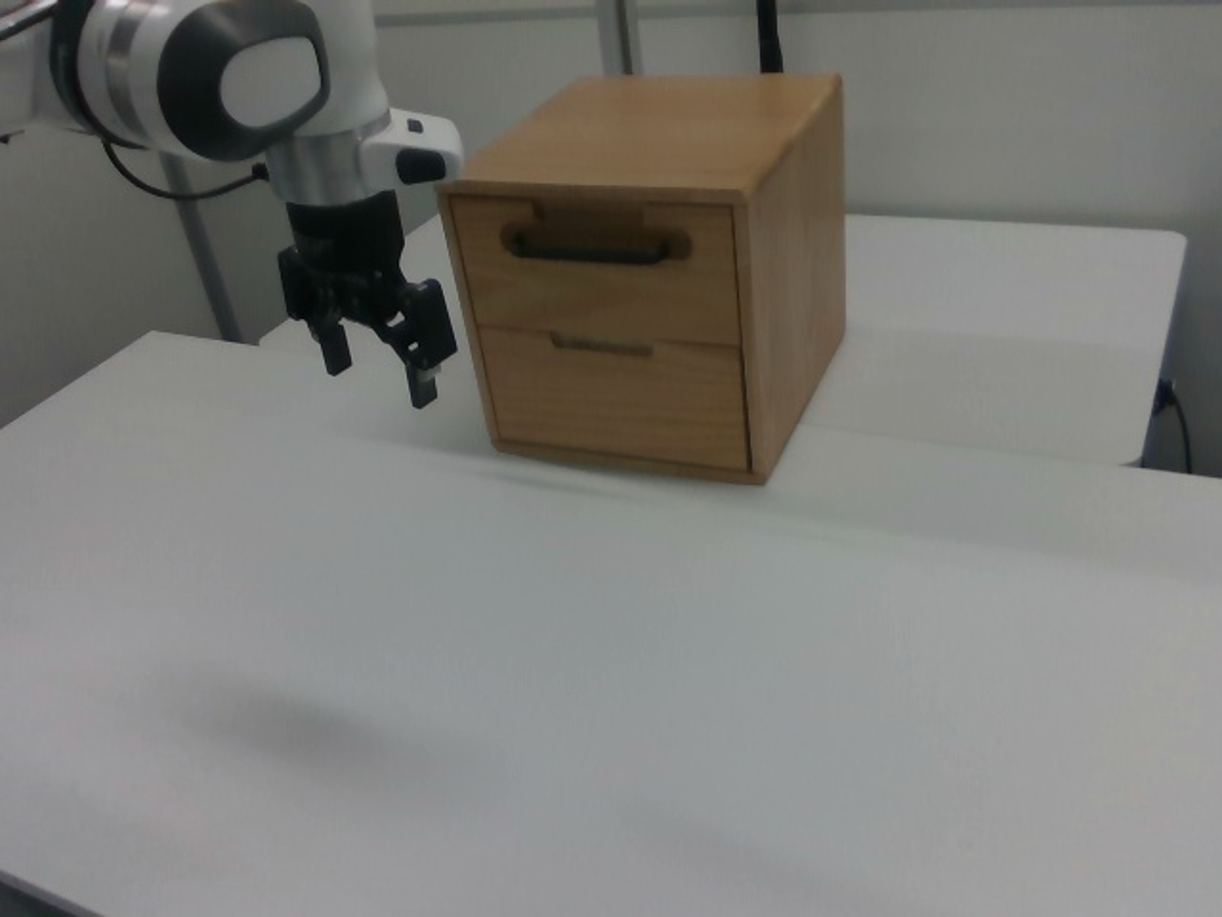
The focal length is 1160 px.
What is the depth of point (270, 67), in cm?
65.8
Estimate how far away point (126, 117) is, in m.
0.661
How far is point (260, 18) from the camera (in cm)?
65.2
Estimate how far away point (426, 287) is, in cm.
80.9
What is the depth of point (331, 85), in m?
0.720
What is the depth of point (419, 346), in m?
0.824
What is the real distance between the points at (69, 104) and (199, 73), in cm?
10.9
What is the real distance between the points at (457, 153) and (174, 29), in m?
0.198
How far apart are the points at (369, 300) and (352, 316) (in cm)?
3.0
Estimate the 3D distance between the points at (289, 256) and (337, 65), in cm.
18.6
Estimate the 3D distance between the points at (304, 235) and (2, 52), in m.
0.205
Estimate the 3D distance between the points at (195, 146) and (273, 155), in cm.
9.9
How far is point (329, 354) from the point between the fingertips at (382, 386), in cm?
5.0
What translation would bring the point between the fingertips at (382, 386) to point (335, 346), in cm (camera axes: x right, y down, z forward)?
-3.9, -3.2, 0.6
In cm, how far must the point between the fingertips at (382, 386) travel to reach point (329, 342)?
5.4
